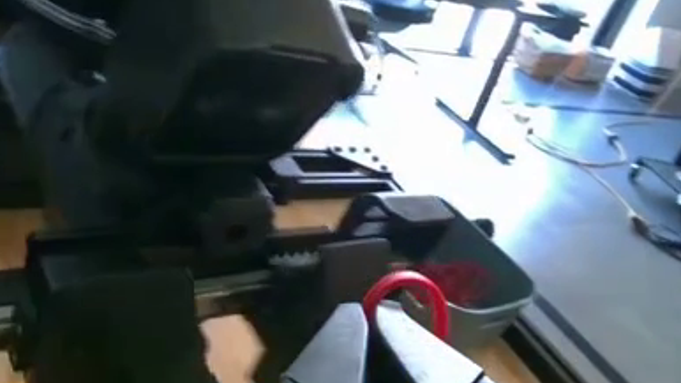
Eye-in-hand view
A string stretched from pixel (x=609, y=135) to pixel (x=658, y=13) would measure 142 centimeters.
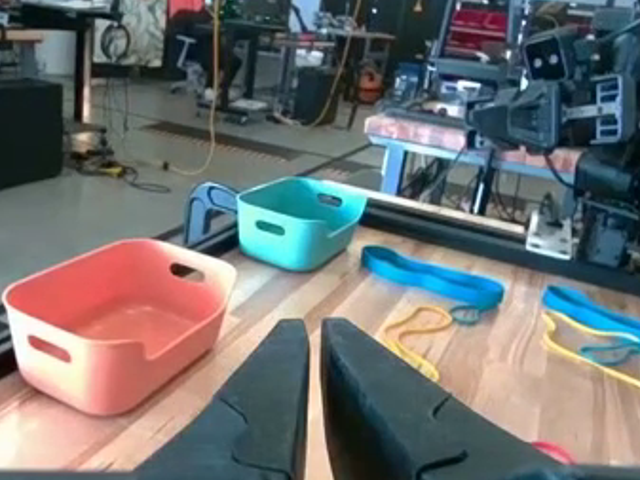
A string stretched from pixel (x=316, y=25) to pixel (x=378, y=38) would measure 57 centimeters.
